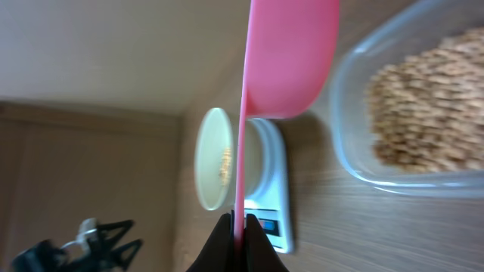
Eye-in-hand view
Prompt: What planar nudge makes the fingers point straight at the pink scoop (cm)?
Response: 2.0 right, 7.1 up

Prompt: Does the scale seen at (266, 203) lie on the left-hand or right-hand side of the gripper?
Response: right

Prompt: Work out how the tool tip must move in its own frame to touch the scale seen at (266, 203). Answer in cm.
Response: 4.2 right, 19.0 down, 23.9 forward

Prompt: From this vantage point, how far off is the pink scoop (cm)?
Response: 9.1

